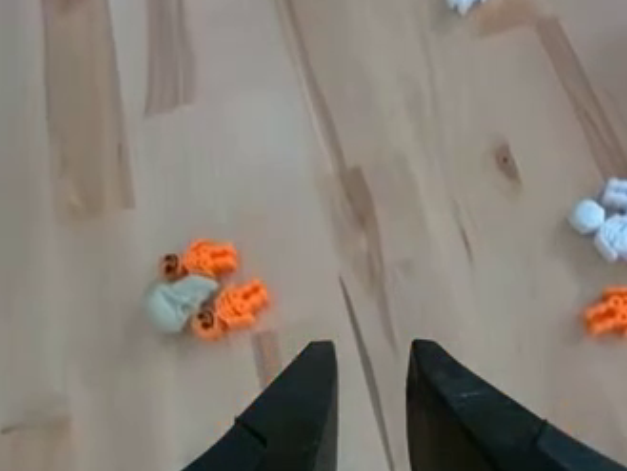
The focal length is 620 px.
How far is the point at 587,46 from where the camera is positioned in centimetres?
28.8

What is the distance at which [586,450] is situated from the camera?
0.067 m

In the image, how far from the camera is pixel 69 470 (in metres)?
0.260

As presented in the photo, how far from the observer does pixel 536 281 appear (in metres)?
0.250

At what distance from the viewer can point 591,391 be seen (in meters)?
0.229

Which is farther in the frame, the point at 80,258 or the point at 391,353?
the point at 80,258

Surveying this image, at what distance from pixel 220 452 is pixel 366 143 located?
23.8cm

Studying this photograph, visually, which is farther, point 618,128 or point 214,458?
point 618,128

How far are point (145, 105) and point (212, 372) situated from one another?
149mm

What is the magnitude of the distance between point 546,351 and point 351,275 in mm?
85

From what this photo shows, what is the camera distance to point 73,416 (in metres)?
0.270

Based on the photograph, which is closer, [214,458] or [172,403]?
[214,458]

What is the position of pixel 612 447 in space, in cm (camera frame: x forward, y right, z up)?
(22.0, 11.0, -7.8)

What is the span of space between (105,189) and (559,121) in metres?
0.218

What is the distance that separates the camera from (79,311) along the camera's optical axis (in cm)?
28.9

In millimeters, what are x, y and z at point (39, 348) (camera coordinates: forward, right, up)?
(286, -127, -52)

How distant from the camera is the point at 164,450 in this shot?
25.5cm

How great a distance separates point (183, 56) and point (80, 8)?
0.266 ft

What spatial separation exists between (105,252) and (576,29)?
0.807 feet

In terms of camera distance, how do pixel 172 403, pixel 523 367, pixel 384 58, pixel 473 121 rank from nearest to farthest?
pixel 523 367, pixel 172 403, pixel 473 121, pixel 384 58

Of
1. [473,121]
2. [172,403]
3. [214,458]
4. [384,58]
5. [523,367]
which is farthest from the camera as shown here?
[384,58]

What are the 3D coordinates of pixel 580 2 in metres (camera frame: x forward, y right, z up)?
(0.298, 0.127, 0.110)

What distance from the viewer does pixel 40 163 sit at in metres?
0.329
